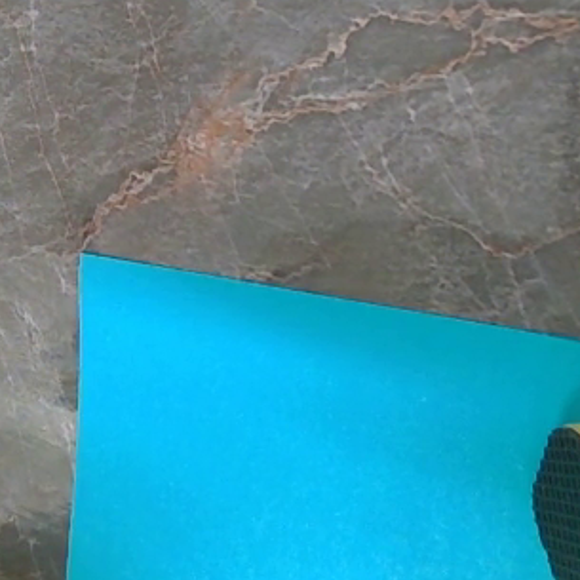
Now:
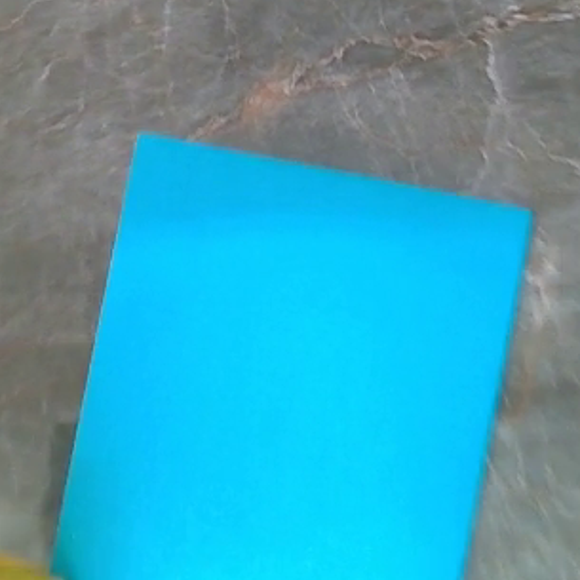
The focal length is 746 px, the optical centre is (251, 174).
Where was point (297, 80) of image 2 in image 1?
[267, 102]
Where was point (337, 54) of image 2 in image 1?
[335, 47]
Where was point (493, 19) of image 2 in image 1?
out of view
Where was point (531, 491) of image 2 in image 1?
out of view
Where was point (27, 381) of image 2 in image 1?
out of view
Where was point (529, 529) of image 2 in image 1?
out of view
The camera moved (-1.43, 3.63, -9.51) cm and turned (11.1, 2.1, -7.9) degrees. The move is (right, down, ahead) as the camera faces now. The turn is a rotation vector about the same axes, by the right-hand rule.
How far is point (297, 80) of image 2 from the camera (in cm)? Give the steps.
In image 1: (267, 102)
Lens distortion: small
Without the rotation = (267, 102) rotated by (-11.1, -2.1, 7.9) degrees = (239, 248)
Disparity in y = 248 - 80 = 168 px
Pixels from centre = 248 - 174 = 74 px
Depth = (focal length * move down - pixels from centre * move ahead) / disparity = (746 * 3.63 - 74 * (-9.51)) / 168 = (2707.98 - (-703.74)) / 168 = 3411.72 / 168 = 20.3 cm
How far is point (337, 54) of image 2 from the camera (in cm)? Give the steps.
In image 1: (335, 47)
Lens distortion: small
Without the rotation = (335, 47) rotated by (-11.1, -2.1, 7.9) degrees = (313, 203)
Disparity in y = 203 - 54 = 149 px
Pixels from centre = 203 - 174 = 29 px
Depth = (focal length * move down - pixels from centre * move ahead) / disparity = (746 * 3.63 - 29 * (-9.51)) / 149 = (2707.98 - (-275.79)) / 149 = 2983.77 / 149 = 20.0 cm
